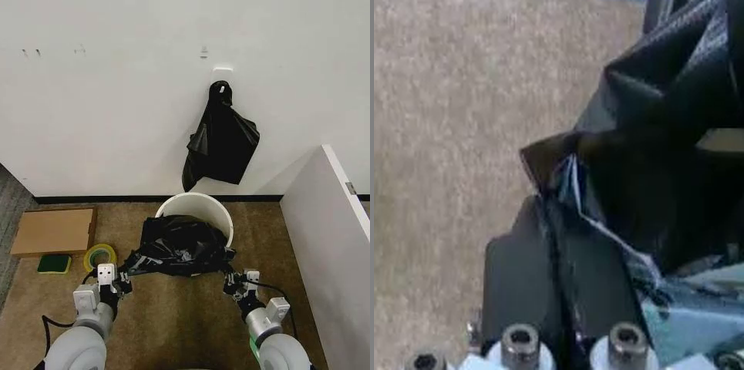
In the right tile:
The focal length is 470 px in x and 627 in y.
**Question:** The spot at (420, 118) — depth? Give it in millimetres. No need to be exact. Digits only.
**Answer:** 394

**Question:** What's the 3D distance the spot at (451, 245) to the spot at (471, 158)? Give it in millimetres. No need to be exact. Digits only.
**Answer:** 61

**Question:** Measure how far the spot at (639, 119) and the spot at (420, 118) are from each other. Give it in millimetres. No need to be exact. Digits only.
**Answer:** 296

